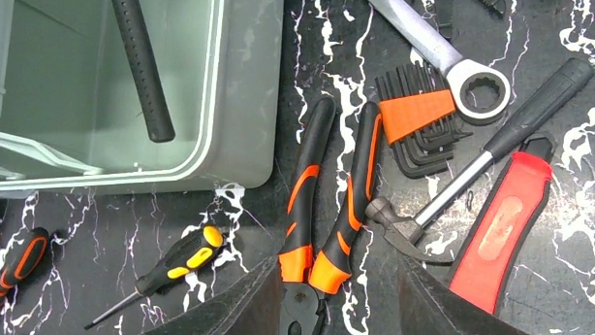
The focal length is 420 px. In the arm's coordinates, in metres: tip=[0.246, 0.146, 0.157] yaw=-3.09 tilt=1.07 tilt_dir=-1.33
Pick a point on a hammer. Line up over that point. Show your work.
Hammer: at (403, 232)
Where the gripper would land: (407, 274)
Error right in the picture ≈ 0.001 m
Error up in the picture ≈ 0.027 m
Picture right, in the arm's axes = (cos(yaw), sin(yaw)) = (cos(-3.09), sin(-3.09)) = (-0.999, -0.052)
Picture up, in the arm's axes = (-sin(yaw), cos(yaw)) = (0.052, -0.999)
Move = error right * picture right + error up * picture up = 0.001 * (-0.999, -0.052) + 0.027 * (0.052, -0.999) = (0.000, -0.027) m
New position = tip + move = (0.246, 0.146) + (0.000, -0.027) = (0.246, 0.119) m
Length of the move = sqrt(0.000^2 + (-0.027)^2) = 0.027 m
Lined up already (within 0.02 m)? 0.027 >= 0.02, so no
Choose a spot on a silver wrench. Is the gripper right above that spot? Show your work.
Silver wrench: at (466, 73)
Where the gripper would land: (407, 274)
Error right in the picture ≈ 0.047 m
Error up in the picture ≈ 0.132 m
Picture right, in the arm's axes = (cos(yaw), sin(yaw)) = (cos(-3.09), sin(-3.09)) = (-0.999, -0.052)
Picture up, in the arm's axes = (-sin(yaw), cos(yaw)) = (0.052, -0.999)
Move = error right * picture right + error up * picture up = 0.047 * (-0.999, -0.052) + 0.132 * (0.052, -0.999) = (-0.040, -0.134) m
New position = tip + move = (0.246, 0.146) + (-0.040, -0.134) = (0.206, 0.012) m
Length of the move = sqrt((-0.040)^2 + (-0.134)^2) = 0.140 m
Lined up (within 0.02 m)? 0.140 >= 0.02, so no
